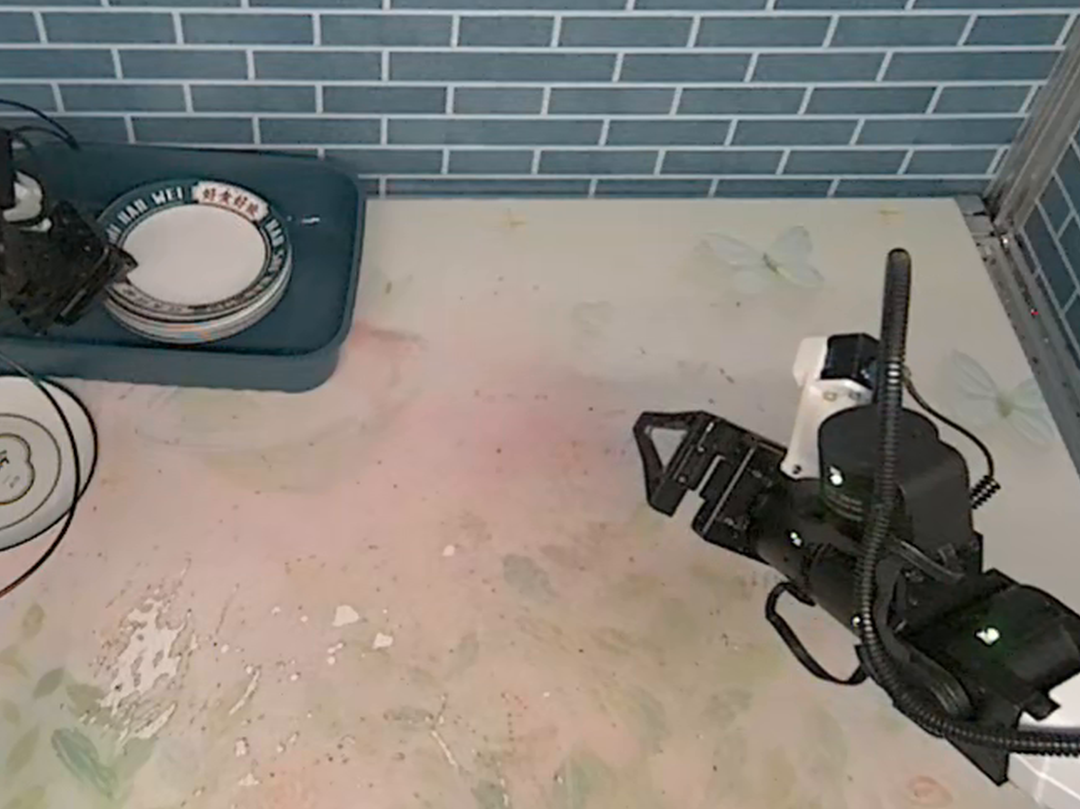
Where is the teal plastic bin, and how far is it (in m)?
(317, 190), 1.203 m
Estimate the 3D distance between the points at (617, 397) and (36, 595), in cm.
52.3
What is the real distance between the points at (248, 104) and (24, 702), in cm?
58.3
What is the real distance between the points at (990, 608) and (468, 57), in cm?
70.2
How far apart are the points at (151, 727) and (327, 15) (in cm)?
62.2
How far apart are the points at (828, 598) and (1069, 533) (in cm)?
49.3
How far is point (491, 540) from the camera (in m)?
1.001
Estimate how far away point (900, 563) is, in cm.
59.2
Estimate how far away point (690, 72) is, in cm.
116.1
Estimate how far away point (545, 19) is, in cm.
112.2
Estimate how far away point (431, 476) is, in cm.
105.0
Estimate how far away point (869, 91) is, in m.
1.187
